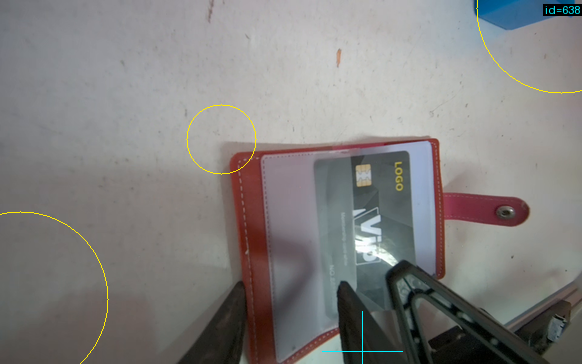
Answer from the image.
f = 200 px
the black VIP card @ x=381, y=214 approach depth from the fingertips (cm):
3.9
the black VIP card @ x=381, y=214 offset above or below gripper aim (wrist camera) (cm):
up: 1.5
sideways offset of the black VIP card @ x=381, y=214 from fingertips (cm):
right: 5.5
